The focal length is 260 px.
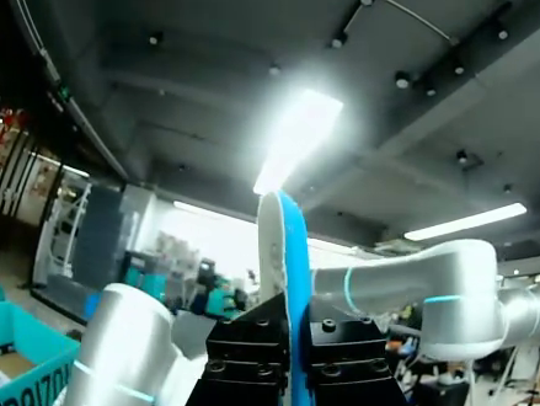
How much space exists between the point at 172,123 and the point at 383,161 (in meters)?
2.36

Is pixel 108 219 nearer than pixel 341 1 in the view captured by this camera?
No

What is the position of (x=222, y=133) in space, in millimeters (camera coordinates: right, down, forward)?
(-542, -769, 2796)

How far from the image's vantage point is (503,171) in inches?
79.35

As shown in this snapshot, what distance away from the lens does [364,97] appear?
191.6cm

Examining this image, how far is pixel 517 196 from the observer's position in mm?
2251

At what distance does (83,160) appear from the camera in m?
3.93

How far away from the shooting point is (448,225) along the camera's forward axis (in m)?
3.03

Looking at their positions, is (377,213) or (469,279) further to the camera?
(377,213)

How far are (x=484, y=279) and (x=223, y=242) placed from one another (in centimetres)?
415.3

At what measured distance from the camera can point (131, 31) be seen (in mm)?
1706

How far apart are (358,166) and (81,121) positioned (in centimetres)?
335.0

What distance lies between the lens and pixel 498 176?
2129 millimetres

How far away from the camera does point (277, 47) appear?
1.70m

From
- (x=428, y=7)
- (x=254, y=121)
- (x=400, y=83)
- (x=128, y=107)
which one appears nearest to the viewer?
(x=428, y=7)

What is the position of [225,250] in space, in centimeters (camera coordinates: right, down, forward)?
(-73.5, 77.6, 420.6)

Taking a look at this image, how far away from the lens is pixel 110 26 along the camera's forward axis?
1642 millimetres

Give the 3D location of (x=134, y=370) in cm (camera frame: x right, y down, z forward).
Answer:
(-14.5, 17.1, 20.1)

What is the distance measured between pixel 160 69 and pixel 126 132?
4.378 ft

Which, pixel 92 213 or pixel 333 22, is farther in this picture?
pixel 92 213

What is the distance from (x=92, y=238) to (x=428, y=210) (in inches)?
156.76

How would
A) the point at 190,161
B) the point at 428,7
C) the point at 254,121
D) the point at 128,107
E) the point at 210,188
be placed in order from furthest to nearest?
the point at 210,188 > the point at 190,161 > the point at 128,107 > the point at 254,121 > the point at 428,7

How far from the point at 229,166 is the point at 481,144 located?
9.972ft
